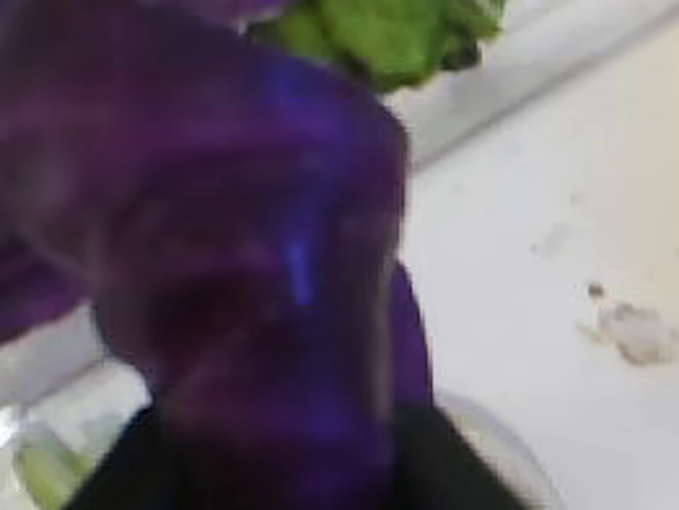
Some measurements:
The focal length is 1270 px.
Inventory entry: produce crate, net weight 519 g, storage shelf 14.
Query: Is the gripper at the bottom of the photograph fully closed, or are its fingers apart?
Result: The dark fingers are apart, with a purple object between them.
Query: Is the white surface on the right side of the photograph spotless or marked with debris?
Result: Marked with debris
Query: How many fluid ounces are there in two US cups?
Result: There are 16 US fluid ounces in two US cups.
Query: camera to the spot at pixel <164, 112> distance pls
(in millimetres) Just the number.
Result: 97
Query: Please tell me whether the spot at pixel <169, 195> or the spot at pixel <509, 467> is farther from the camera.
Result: spot at pixel <509, 467>
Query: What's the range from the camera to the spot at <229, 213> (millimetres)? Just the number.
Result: 95
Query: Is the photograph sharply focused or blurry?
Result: The photograph is blurry, with little fine detail visible.
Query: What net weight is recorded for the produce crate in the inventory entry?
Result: The recorded net weight is 519 g.
